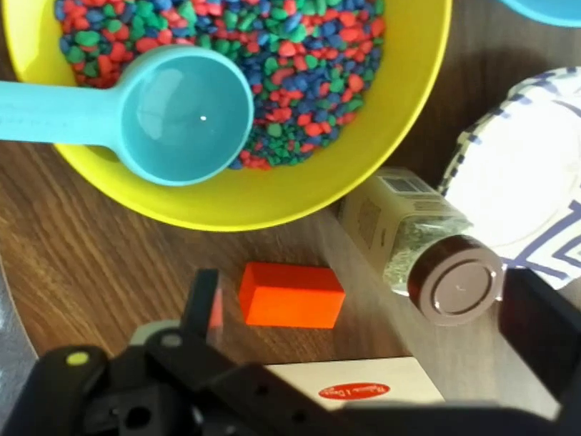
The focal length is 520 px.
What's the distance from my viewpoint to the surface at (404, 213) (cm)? Somewhere near 27.1cm.
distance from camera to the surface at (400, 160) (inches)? Approximately 13.1in.
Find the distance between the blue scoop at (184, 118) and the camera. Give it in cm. It's roughly 24.1cm from the lens.
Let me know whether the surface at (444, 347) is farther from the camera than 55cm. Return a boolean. False
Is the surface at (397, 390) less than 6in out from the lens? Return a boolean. False
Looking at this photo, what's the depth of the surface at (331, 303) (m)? Looks like 0.331m.
